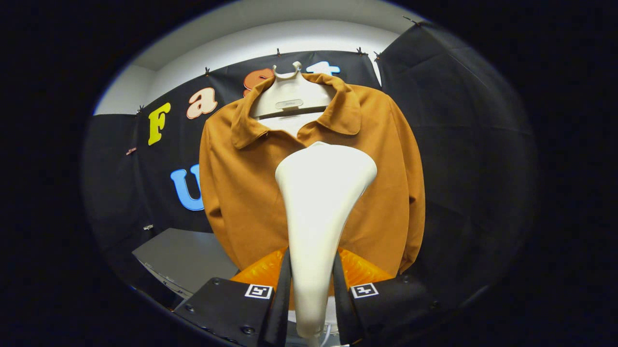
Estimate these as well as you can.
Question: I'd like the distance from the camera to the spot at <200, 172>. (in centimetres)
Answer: 27.5 cm

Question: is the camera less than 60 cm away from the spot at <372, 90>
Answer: Yep

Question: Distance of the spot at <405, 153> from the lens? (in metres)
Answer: 0.264 m

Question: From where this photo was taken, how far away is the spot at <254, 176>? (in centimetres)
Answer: 26.6 cm

